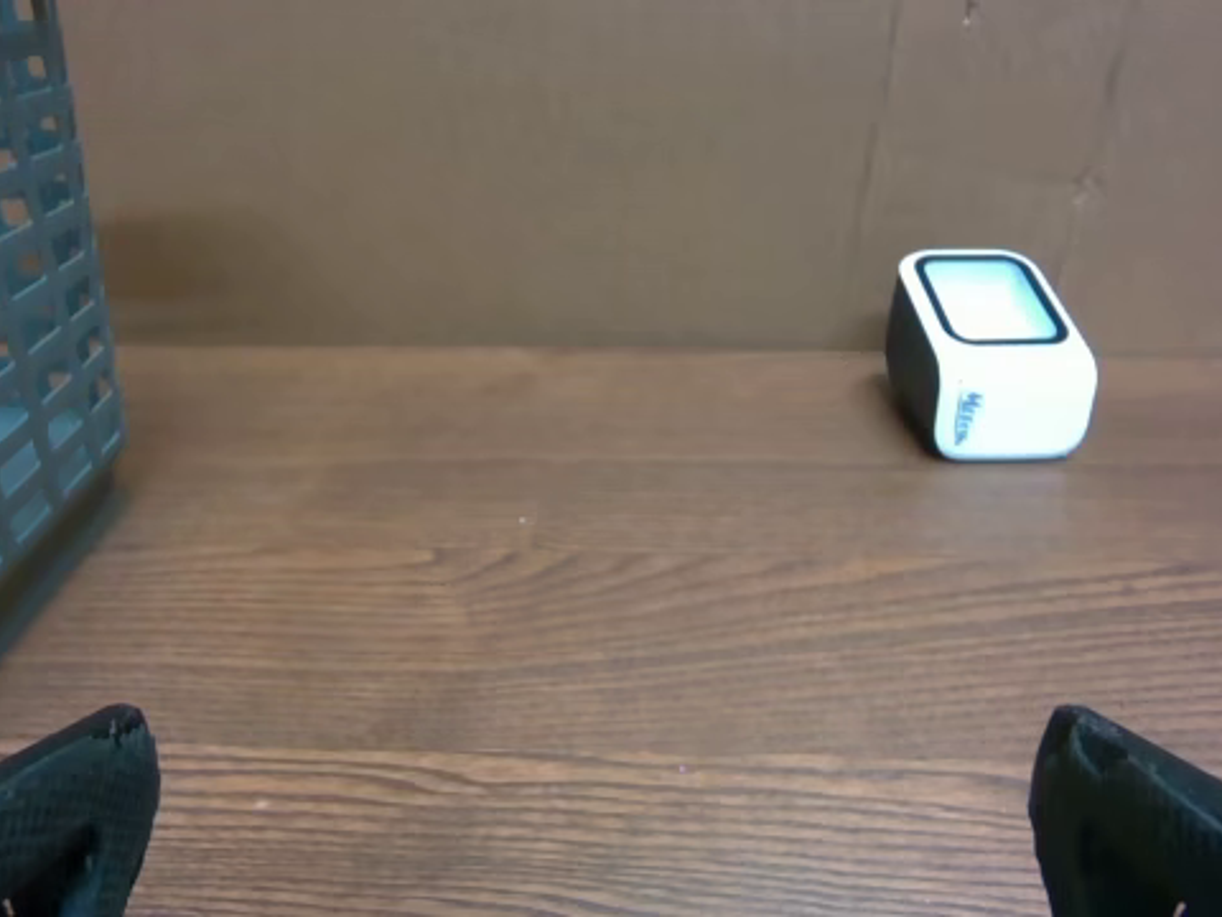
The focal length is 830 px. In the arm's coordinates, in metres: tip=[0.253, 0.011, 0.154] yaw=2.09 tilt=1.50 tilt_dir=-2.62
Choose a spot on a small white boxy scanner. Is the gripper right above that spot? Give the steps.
Small white boxy scanner: at (994, 370)
Going straight down, the gripper lands: below the image
Error right in the image ≈ 0.226 m
Error up in the image ≈ 0.351 m
Image right, in the arm's axes = (cos(yaw), sin(yaw)) = (cos(2.09), sin(2.09)) = (-0.496, 0.868)
Image up, in the arm's axes = (-sin(yaw), cos(yaw)) = (-0.868, -0.496)
Move = error right × image right + error up × image up = 0.226 × (-0.496, 0.868) + 0.351 × (-0.868, -0.496) = (-0.417, 0.022) m
New position = tip + move = (0.253, 0.011) + (-0.417, 0.022) = (-0.164, 0.033) m
Distance to move = √((-0.417)² + 0.022²) = 0.418 m
Lined up (within 0.02 m)? 0.418 ≥ 0.02, so no
